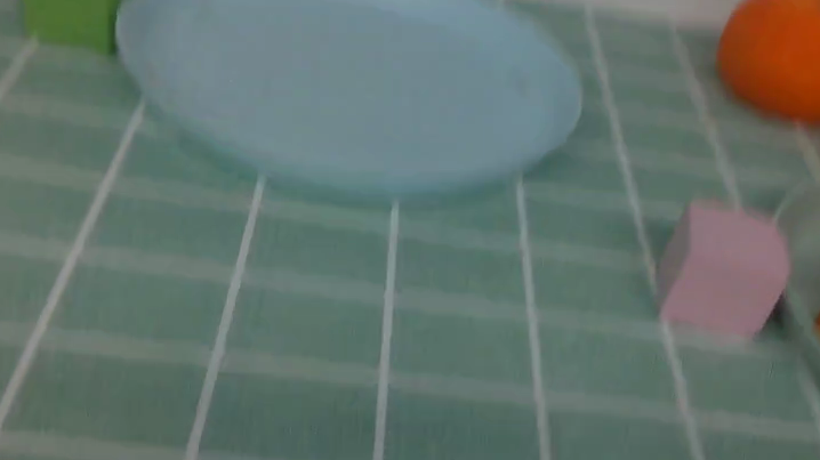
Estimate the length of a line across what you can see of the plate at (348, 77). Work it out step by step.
True size ≈ 19.7 cm
Opposite edges: (119, 46), (579, 109)
Apparent size = sqrt((579 - 119)^2 + (109 - 46)^2) = 464 px
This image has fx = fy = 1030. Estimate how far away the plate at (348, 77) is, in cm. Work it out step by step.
Depth = focal length * true size / apparent size = 1030 * 19.7 / 464 = 43.7 cm
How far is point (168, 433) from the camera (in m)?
0.28
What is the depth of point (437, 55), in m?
0.49
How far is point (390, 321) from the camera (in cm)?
34.6
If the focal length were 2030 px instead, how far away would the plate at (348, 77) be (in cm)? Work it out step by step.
Depth = focal length * true size / apparent size = 2030 * 19.7 / 464 = 86.2 cm
